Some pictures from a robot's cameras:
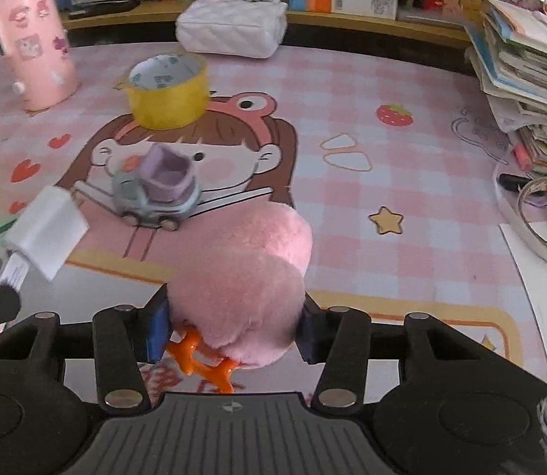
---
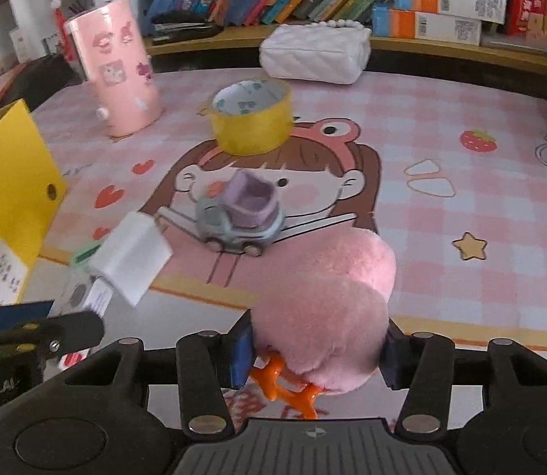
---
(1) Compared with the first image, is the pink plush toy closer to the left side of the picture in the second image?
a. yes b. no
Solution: b
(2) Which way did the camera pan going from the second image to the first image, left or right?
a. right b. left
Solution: a
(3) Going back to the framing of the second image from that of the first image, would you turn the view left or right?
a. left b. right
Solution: a
